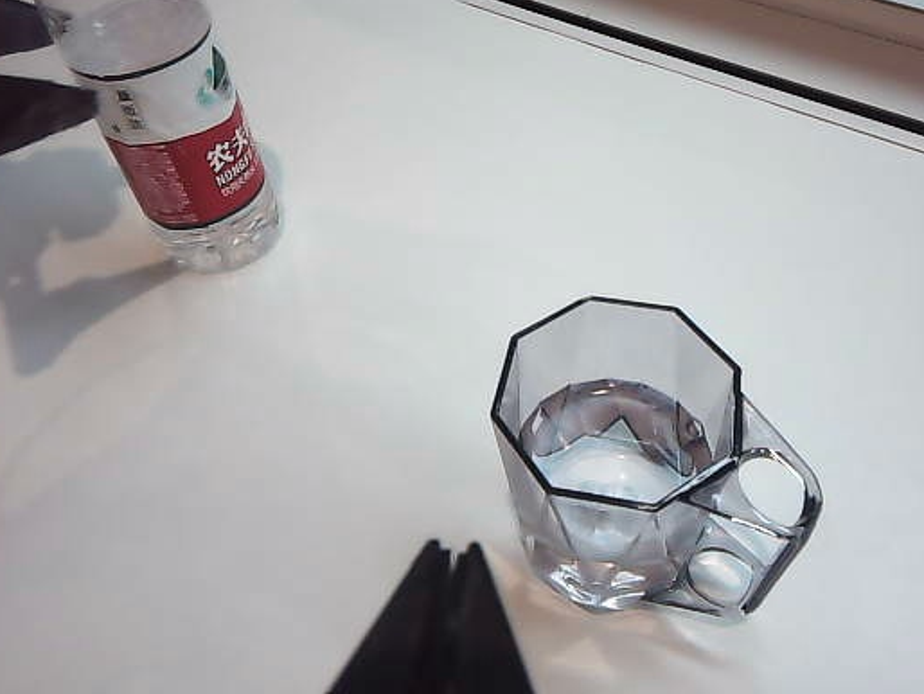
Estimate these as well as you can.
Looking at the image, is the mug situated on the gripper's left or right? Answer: right
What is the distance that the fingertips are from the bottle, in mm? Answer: about 318 millimeters
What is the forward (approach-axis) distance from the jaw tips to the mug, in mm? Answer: about 188 millimeters
